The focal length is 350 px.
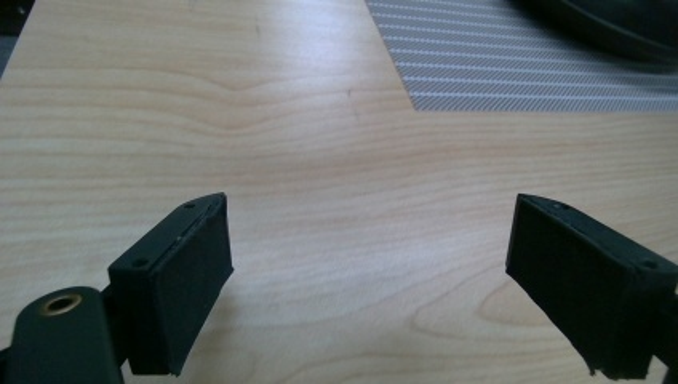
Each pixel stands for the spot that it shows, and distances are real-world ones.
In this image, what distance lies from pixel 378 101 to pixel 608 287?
13.9 cm

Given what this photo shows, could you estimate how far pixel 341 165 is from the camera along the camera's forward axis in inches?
6.08

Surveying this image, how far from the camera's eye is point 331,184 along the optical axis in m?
0.148

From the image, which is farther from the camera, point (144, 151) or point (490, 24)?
point (490, 24)

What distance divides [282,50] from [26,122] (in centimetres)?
11.7

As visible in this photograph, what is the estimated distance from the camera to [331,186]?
0.147 meters

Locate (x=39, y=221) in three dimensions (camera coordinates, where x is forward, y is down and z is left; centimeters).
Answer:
(11.4, 1.0, 9.9)

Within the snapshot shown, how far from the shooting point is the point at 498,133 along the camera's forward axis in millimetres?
191

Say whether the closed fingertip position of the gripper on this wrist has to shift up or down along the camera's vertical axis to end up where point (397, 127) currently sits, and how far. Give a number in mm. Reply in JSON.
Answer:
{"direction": "up", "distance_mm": 40}

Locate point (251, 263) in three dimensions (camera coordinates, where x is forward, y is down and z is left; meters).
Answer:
(0.122, 0.025, 0.031)

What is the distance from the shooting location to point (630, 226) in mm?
175

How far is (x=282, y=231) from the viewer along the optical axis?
0.432ft

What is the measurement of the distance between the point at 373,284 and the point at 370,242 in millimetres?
17

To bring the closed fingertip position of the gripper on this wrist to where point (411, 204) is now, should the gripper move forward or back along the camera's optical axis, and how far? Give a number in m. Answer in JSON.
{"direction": "forward", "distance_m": 0.038}

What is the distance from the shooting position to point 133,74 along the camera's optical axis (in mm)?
157

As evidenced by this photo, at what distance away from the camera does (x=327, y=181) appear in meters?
0.148

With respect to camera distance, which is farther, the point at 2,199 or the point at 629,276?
the point at 2,199

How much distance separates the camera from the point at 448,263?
14.0 centimetres

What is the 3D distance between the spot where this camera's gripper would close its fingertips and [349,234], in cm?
2.6

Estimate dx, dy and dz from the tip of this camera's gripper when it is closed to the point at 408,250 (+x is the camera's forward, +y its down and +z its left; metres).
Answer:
(0.025, 0.016, -0.018)

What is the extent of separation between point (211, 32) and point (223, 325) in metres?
0.151

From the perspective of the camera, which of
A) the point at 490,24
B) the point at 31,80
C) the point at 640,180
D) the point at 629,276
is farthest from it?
the point at 490,24

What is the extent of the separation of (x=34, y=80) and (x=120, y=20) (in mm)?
54

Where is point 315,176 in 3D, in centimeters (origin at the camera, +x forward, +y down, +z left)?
(14.8, -0.7, 1.0)

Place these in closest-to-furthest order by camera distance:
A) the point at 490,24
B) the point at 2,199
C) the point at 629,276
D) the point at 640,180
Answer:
the point at 629,276 < the point at 2,199 < the point at 640,180 < the point at 490,24

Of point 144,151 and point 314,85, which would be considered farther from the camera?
point 314,85

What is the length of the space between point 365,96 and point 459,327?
11.9 centimetres
